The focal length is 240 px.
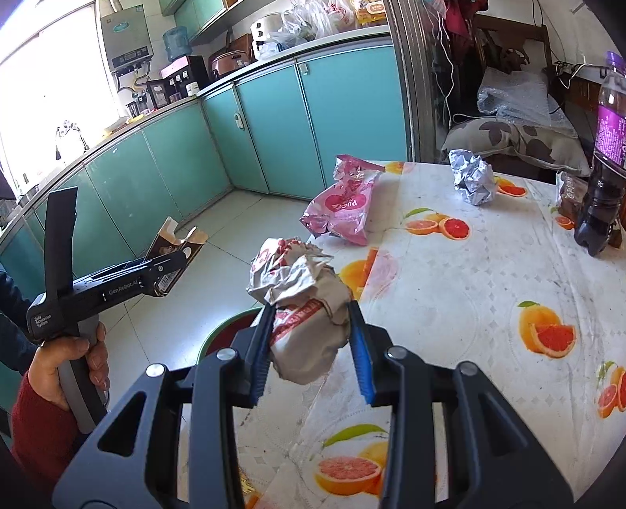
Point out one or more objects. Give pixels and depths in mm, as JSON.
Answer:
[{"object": "crumpled red-and-white paper wrapper", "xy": [304, 310], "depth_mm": 105}, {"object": "fruit-print counter", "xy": [471, 314], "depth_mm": 165}]

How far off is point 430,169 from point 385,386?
0.380m

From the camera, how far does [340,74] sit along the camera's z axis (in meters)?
0.678

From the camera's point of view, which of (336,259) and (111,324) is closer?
(336,259)

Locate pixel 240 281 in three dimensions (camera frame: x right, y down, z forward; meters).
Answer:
(-0.294, 0.109, 0.953)

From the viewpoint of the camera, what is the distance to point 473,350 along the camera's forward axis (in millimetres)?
143

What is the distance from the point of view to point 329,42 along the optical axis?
57.8 cm

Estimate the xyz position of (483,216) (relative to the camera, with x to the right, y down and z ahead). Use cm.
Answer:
(21.0, -4.5, 24.4)

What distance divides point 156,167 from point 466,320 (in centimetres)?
157.8

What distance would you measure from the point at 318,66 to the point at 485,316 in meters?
0.924

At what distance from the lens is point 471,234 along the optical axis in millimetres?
229

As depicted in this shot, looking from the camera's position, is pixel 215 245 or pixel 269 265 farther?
pixel 215 245

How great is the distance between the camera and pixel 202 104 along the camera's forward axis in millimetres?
1218

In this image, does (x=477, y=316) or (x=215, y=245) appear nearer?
(x=477, y=316)

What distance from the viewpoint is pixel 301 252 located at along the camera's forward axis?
0.129 meters

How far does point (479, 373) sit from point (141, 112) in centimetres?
207.6

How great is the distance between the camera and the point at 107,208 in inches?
39.10

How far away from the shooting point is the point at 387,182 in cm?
34.4
